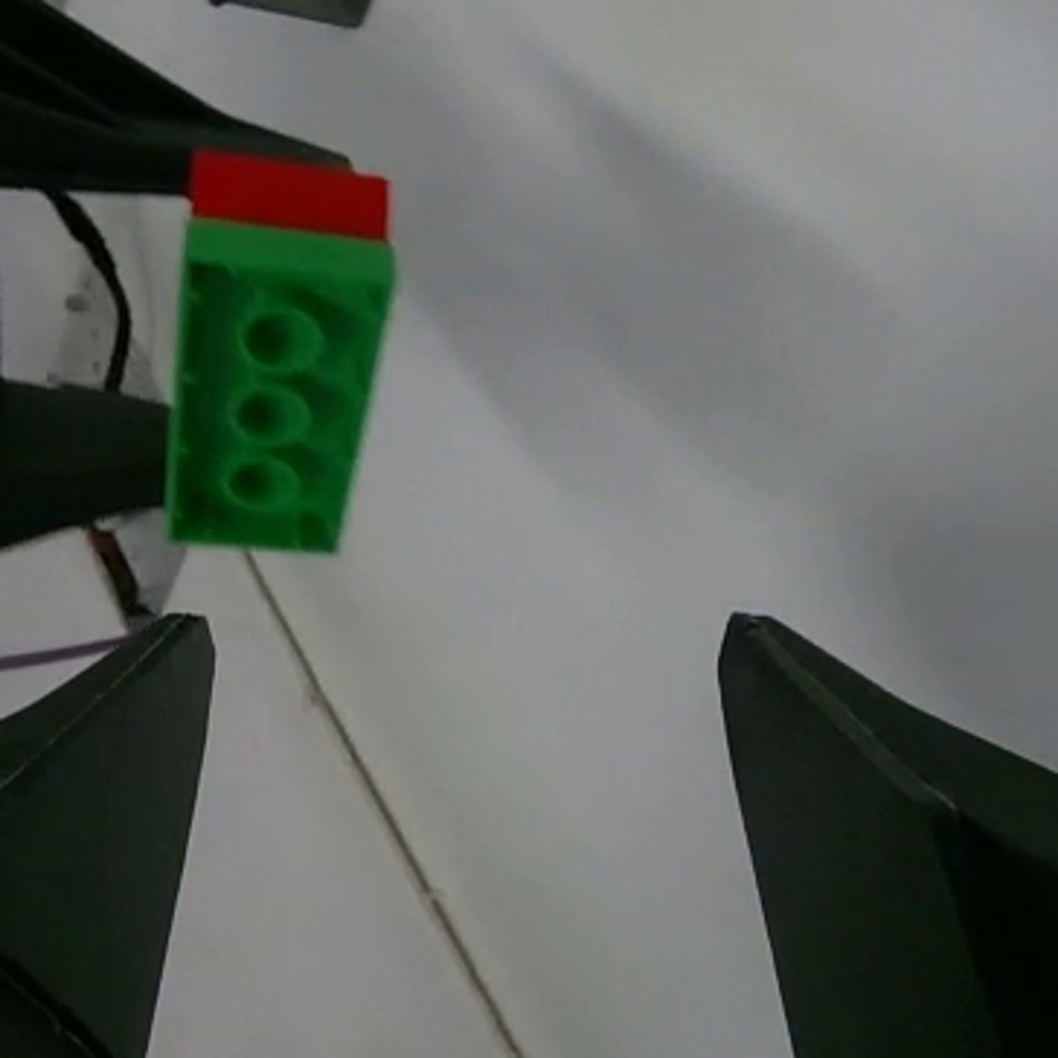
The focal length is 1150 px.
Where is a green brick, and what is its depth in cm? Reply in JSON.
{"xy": [274, 388], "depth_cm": 18.7}
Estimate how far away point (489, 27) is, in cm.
40.2
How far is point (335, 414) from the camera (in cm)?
19.6
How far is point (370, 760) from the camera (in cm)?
47.6
